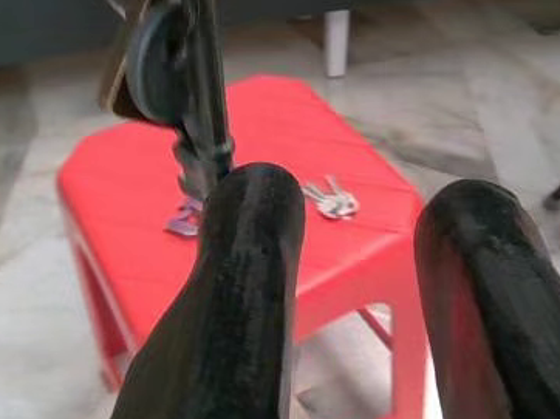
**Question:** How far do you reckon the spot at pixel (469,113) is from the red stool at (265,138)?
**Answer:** about 0.81 m

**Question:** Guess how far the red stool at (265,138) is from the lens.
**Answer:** about 0.59 m

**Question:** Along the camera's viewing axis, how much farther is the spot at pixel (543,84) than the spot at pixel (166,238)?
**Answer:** about 0.82 m

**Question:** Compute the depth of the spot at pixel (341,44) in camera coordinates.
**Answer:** about 1.30 m

